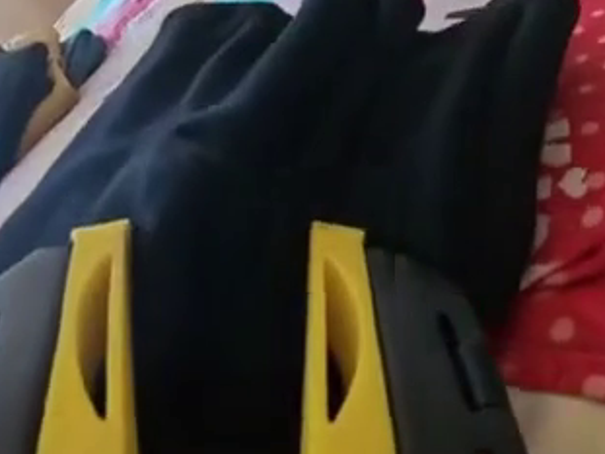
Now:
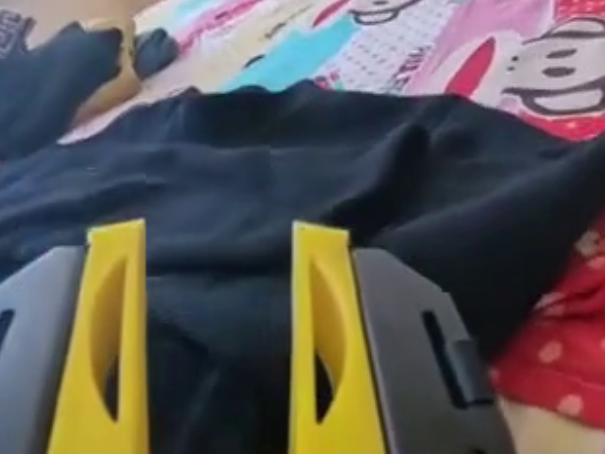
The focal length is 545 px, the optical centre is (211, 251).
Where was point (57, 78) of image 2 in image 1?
out of view
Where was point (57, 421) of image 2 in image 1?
moved
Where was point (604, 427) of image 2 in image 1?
out of view
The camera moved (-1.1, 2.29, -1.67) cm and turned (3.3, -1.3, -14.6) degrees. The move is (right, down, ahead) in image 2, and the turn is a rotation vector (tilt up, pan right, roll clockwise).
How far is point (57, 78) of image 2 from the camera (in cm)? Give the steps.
In image 1: out of view, so can't triangulate
Depth by eye ≈ 70.4 cm
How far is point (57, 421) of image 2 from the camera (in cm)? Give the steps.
In image 1: it moved, so can't triangulate
Depth by eye ≈ 7.5 cm
